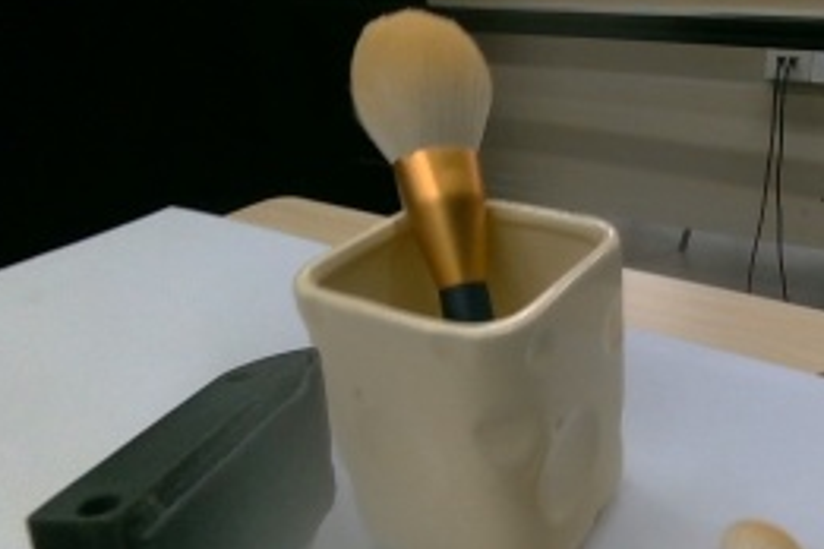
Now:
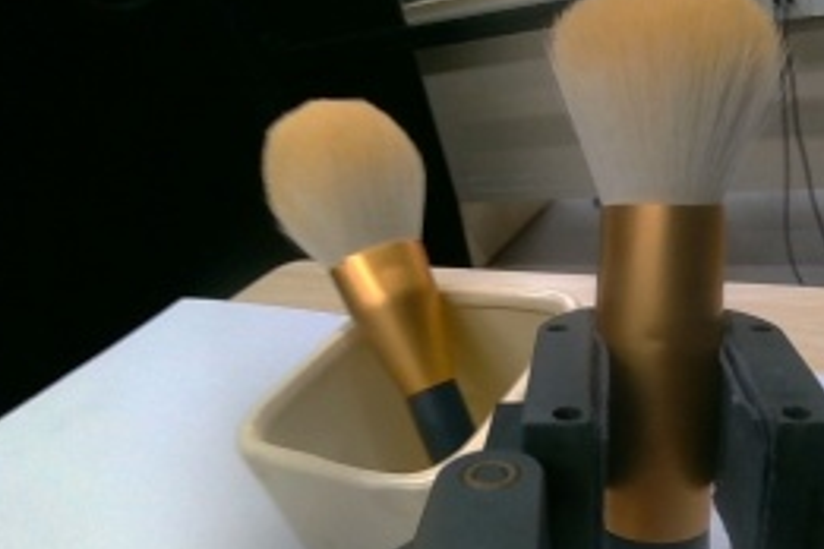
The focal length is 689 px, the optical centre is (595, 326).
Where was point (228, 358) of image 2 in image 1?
[217, 265]
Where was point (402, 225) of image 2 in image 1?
[468, 136]
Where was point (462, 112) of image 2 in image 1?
hidden
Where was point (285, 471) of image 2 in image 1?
[339, 314]
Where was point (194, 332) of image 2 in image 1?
[181, 237]
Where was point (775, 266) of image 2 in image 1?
hidden
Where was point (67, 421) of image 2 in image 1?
[40, 294]
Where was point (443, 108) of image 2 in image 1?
hidden
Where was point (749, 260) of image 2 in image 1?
hidden
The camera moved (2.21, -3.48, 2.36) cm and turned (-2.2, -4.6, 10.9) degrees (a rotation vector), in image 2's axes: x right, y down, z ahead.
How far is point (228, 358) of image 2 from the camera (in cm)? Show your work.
Match in image 1: (217, 265)
Lens distortion: small
Without the rotation = (217, 265) rotated by (2.2, 4.6, -10.9) degrees = (278, 306)
Disparity in y = 306 - 358 = -52 px
Pixels from centre = 306 - 326 = -20 px
Depth = (focal length * move down - pixels from centre * move ahead) / disparity = (689 * (-3.48) - (-20) * 2.36) / (-52) = (-2397.72 - (-47.2)) / (-52) = -2350.52 / (-52) = 45.2 cm
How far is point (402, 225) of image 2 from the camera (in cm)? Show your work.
Match in image 1: (468, 136)
Lens distortion: small
Without the rotation = (468, 136) rotated by (2.2, 4.6, -10.9) degrees = (487, 132)
Disparity in y = 132 - 225 = -93 px
Pixels from centre = 132 - 326 = -194 px
Depth = (focal length * move down - pixels from centre * move ahead) / disparity = (689 * (-3.48) - (-194) * 2.36) / (-93) = (-2397.72 - (-457.84)) / (-93) = -1939.88 / (-93) = 20.9 cm
